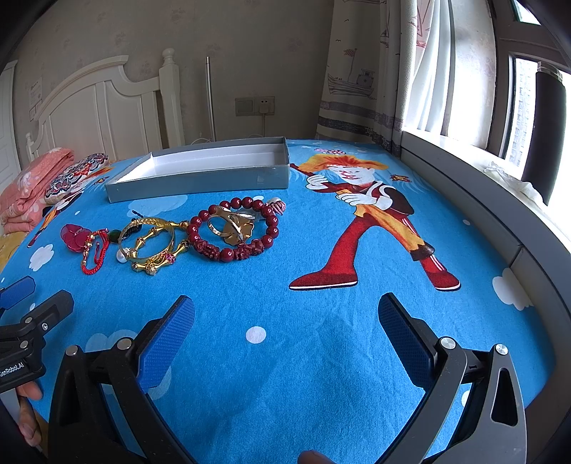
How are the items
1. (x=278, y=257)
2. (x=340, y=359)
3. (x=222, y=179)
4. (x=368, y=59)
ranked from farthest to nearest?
1. (x=368, y=59)
2. (x=222, y=179)
3. (x=278, y=257)
4. (x=340, y=359)

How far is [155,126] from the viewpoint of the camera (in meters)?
0.816

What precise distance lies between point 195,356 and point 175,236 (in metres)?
0.127

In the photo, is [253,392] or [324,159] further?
[324,159]

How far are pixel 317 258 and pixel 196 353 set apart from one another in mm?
116

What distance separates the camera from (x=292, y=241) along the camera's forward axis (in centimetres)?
19.6

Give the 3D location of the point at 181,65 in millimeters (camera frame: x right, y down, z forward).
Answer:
(-480, -774, 686)

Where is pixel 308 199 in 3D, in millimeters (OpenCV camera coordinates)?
(25, -43, 254)

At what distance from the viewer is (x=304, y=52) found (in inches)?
27.48

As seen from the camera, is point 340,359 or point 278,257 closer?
point 340,359

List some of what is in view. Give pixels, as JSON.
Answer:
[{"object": "bead bracelet", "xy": [232, 232]}, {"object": "window sill", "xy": [500, 178]}]

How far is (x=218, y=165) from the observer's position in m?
0.354

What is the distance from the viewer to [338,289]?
15.3 cm

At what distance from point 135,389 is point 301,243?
166 millimetres

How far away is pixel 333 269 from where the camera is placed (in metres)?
0.168

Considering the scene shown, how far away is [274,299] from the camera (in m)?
0.147

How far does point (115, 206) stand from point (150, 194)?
0.068 meters

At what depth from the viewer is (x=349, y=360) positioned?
110 millimetres
